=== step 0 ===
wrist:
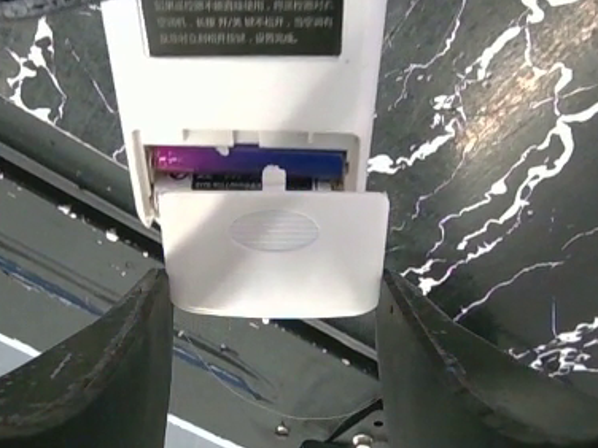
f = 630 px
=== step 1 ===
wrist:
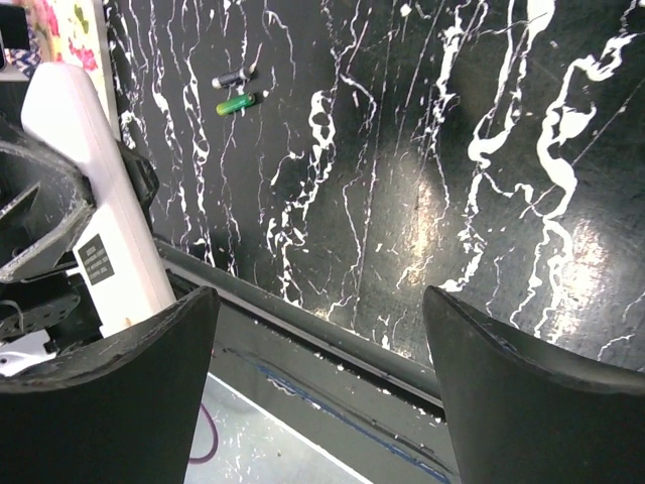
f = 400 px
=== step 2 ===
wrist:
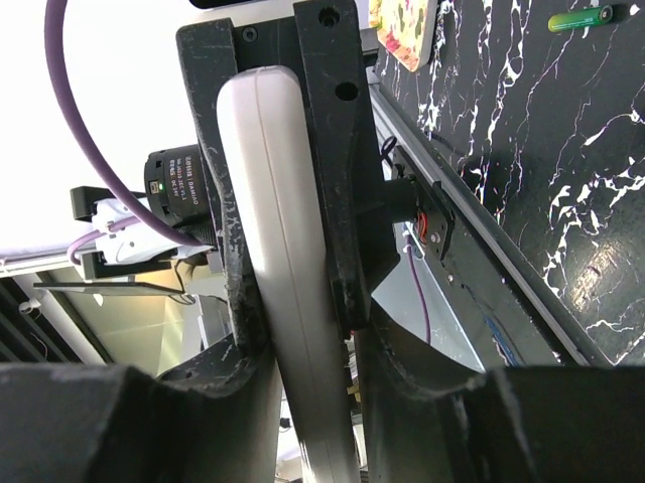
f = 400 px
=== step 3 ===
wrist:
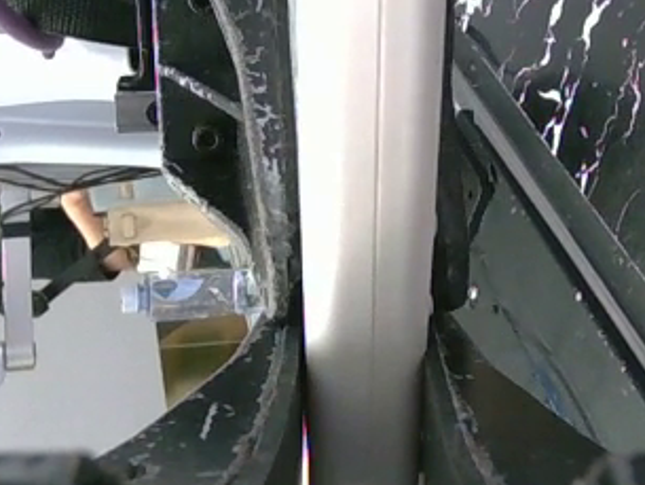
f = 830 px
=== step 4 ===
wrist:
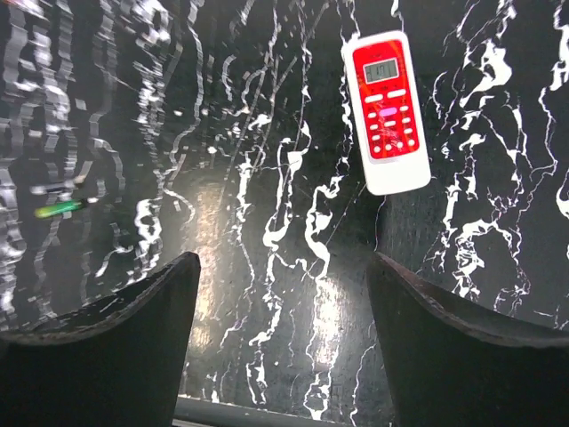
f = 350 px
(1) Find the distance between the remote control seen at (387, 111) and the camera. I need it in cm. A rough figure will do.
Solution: 29
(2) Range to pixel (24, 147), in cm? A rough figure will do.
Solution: 36
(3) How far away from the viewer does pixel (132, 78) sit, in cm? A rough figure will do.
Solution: 34
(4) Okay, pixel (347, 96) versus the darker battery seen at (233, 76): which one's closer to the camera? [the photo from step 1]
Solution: pixel (347, 96)
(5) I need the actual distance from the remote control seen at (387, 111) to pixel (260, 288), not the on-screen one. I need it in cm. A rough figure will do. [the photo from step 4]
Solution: 20
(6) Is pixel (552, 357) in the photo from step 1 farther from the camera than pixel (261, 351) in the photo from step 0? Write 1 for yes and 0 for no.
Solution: 0
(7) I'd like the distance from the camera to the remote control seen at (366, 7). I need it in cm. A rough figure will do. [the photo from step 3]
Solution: 9
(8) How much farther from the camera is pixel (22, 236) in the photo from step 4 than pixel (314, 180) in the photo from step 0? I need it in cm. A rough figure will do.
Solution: 23
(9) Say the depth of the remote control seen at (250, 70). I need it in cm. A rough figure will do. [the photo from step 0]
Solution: 12
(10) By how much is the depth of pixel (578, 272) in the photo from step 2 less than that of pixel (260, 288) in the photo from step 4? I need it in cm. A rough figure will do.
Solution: 5
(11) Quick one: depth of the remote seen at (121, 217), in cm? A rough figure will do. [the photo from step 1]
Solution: 14
